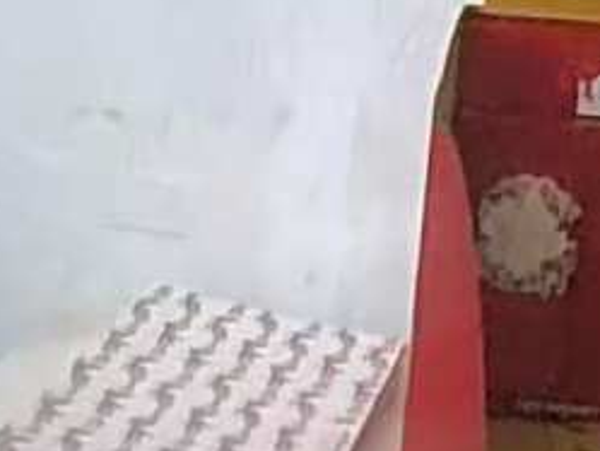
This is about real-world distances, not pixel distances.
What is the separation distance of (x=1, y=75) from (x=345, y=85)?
245mm

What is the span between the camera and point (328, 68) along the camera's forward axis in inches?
35.24

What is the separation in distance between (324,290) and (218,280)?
0.252ft

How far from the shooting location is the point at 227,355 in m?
0.851

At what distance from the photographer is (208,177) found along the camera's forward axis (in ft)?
3.095

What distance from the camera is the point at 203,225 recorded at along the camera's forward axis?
3.124ft

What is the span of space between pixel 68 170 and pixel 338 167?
191 mm

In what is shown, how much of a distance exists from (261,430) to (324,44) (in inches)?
10.20

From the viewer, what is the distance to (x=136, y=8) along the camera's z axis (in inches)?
36.41

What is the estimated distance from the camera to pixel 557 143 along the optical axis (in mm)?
820

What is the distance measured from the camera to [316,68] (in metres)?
0.898

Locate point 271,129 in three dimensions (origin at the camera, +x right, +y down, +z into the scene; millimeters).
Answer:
(-19, -64, 923)

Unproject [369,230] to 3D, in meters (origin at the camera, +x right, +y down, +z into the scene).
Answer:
(0.046, 0.003, 0.911)

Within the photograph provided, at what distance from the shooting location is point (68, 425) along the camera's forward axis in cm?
77.3

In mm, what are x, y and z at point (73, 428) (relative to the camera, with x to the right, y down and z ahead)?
(-123, 111, 769)

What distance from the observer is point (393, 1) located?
2.820ft

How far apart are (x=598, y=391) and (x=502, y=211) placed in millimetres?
140
